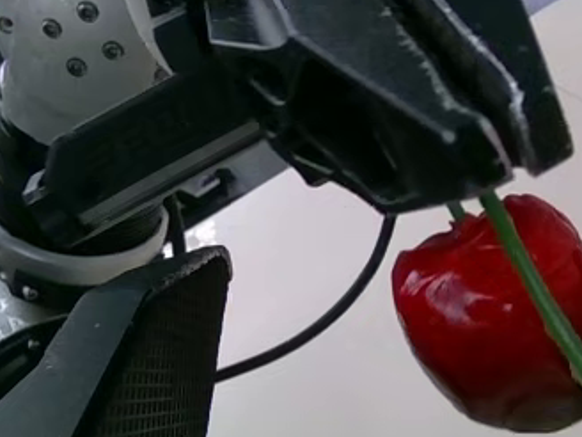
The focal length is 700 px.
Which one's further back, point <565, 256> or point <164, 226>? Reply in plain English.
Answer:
From the camera's viewpoint, the farther of point <565, 256> and point <164, 226> is point <164, 226>.
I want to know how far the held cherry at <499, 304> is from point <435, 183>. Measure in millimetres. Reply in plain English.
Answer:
The segment joining the held cherry at <499, 304> and point <435, 183> has a length of 24 mm.
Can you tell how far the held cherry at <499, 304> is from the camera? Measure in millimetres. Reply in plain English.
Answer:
Relative to the camera, the held cherry at <499, 304> sits at a depth of 83 mm.
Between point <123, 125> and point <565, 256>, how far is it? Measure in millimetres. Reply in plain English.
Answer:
Measured point to point, point <565, 256> and point <123, 125> are 77 mm apart.
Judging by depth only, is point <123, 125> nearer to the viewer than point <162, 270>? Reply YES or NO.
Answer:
NO.
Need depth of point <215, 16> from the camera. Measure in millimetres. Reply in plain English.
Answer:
The depth of point <215, 16> is 100 mm.
